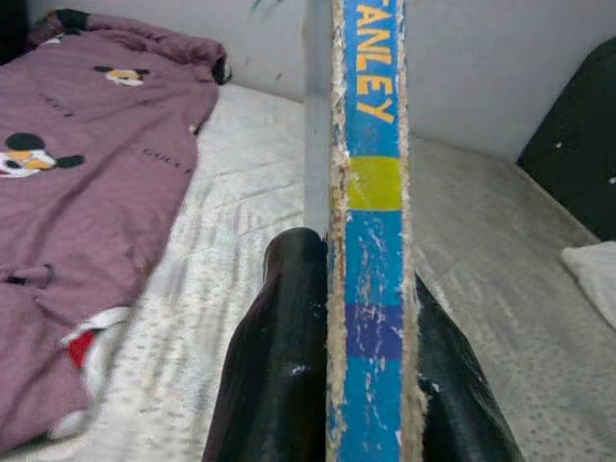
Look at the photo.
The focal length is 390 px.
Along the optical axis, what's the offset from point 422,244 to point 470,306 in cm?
-12.3 centimetres.
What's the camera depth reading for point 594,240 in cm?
121.3 centimetres.
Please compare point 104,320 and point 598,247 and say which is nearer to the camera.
Point 104,320.
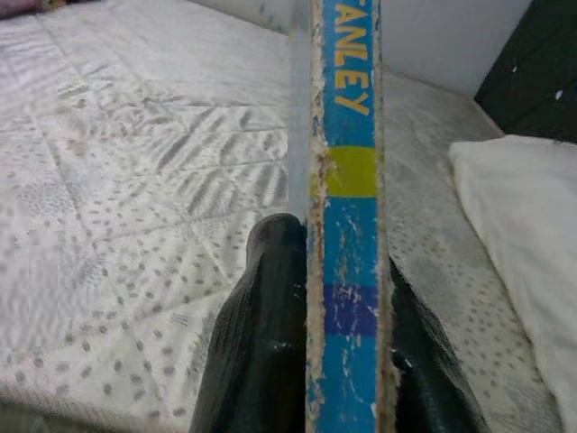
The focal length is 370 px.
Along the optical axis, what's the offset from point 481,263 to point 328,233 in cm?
-48.1 centimetres.
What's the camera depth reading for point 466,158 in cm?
69.8 centimetres.
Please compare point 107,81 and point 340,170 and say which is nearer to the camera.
Point 340,170.
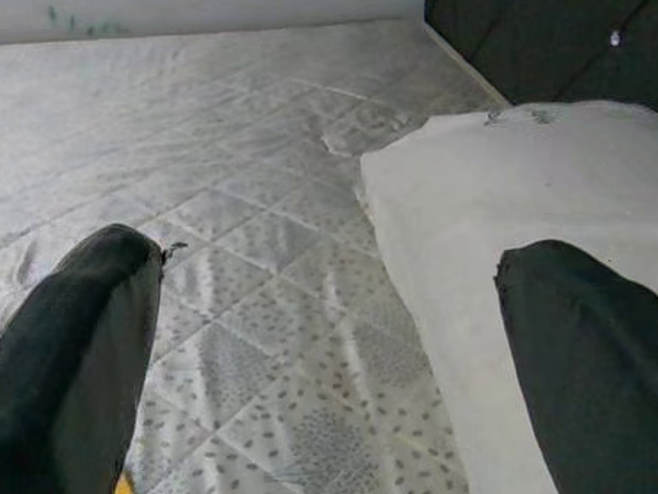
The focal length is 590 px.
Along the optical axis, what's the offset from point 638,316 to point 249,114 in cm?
91.8 centimetres.
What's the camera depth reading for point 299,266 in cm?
68.3 centimetres.
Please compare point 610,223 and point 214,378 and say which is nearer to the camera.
Point 610,223.
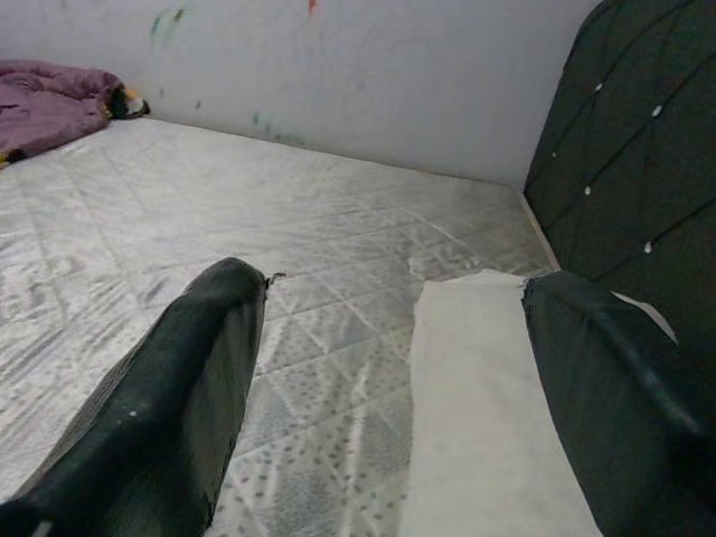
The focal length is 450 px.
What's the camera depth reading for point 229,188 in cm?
107.9 centimetres.
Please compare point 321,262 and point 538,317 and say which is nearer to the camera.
Point 538,317.
